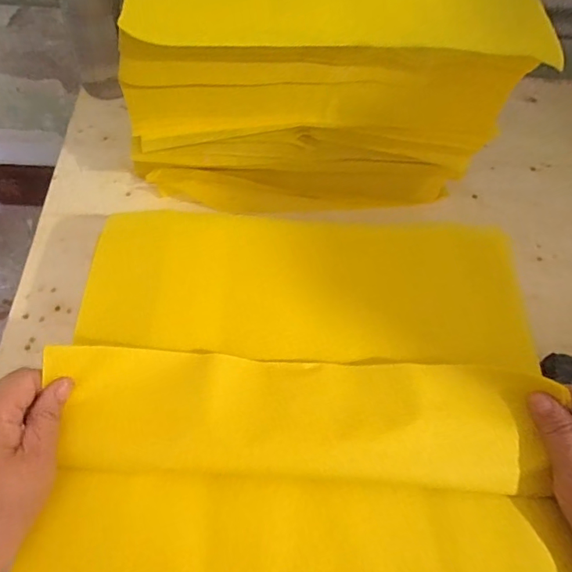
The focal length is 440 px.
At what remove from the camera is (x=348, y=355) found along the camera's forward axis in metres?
0.34

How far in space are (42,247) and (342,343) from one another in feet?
1.10

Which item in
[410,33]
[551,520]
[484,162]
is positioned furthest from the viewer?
[484,162]

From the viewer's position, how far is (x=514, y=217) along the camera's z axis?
56.6 centimetres

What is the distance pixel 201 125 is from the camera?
416mm

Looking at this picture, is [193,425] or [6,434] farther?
[193,425]

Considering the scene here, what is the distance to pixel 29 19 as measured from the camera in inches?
25.95

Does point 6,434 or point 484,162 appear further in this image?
point 484,162

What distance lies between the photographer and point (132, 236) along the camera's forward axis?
1.213 ft

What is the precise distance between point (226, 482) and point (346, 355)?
0.419 ft

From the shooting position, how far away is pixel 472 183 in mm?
598

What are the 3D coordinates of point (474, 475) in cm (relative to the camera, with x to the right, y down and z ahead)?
(12.2, 12.5, 30.5)

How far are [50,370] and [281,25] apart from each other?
317 mm

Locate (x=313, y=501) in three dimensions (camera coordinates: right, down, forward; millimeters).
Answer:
(16, 139, 288)

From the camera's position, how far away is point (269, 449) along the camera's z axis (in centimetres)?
29.3

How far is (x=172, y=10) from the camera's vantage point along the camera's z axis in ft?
1.13

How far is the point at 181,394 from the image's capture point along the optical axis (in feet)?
0.97

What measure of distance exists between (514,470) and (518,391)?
5.2cm

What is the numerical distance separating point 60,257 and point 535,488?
45.7 cm

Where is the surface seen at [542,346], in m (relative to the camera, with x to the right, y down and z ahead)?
(0.257, 0.061, 0.479)

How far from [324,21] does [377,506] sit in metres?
0.36

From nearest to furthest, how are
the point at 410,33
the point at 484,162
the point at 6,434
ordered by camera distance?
the point at 6,434 → the point at 410,33 → the point at 484,162

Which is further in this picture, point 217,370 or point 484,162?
point 484,162
